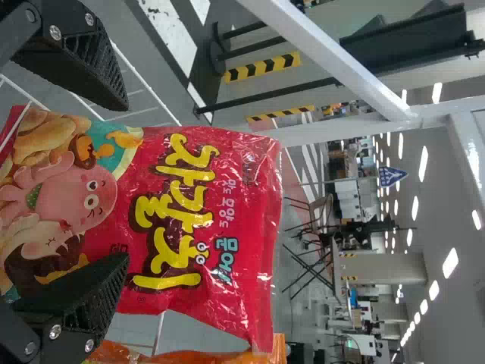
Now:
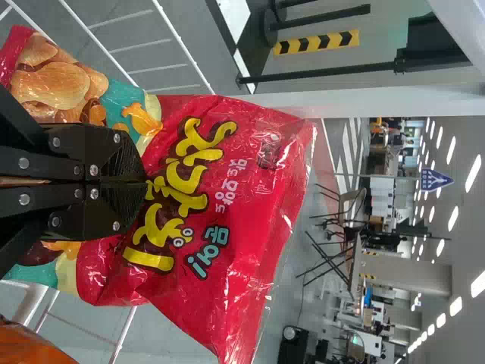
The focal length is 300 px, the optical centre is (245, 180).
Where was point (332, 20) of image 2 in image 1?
[273, 46]
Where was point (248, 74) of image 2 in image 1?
[204, 104]
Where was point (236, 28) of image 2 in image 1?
[186, 63]
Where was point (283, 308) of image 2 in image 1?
[274, 325]
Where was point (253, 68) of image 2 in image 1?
[208, 98]
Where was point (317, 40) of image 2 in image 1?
[262, 65]
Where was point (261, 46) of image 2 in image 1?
[211, 76]
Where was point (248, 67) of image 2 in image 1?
[203, 97]
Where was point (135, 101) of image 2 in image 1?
moved
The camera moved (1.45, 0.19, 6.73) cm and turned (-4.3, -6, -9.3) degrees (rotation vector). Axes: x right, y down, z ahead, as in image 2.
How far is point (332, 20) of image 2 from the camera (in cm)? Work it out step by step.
Match in image 1: (273, 46)
Lens distortion: small
Corrected for the turn = (273, 46) rotated by (4.3, 6, 9.3) degrees = (331, 24)
Parallax in y = 24 - 20 = 4 px, too small to triangulate
Depth by eye ≈ 256.4 cm
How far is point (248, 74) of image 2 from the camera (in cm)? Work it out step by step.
Match in image 1: (204, 104)
Lens distortion: small
Corrected for the turn = (204, 104) rotated by (4.3, 6, 9.3) degrees = (250, 77)
Parallax in y = 77 - 74 = 3 px, too small to triangulate
Depth by eye ≈ 243.0 cm
